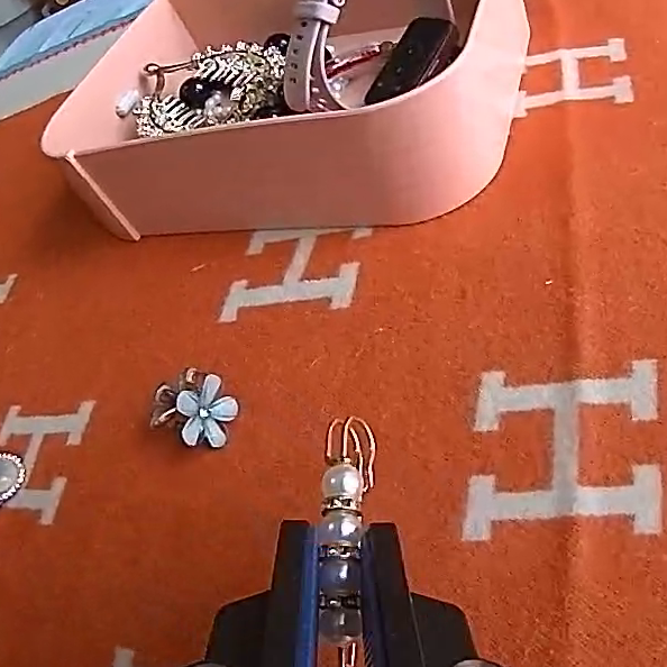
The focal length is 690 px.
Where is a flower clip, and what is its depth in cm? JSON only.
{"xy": [204, 408], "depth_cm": 19.3}
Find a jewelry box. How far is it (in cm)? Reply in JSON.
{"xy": [303, 180], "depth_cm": 21.1}
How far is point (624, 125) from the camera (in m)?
0.204
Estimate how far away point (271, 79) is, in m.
0.272
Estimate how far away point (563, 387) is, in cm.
16.5
